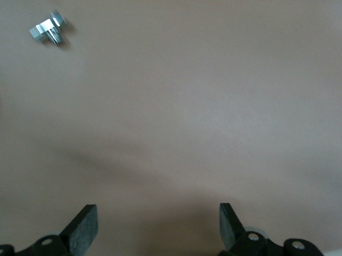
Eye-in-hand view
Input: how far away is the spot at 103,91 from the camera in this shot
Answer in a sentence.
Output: From the viewpoint of this photo, the spot at 103,91 is 36.6 centimetres away.
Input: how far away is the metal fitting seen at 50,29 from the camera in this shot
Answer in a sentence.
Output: From the viewpoint of this photo, the metal fitting seen at 50,29 is 33.6 centimetres away.
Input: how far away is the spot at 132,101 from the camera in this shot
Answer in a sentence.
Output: From the viewpoint of this photo, the spot at 132,101 is 37.2 centimetres away.
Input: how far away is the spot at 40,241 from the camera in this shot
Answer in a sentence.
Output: From the viewpoint of this photo, the spot at 40,241 is 10.3 centimetres away.
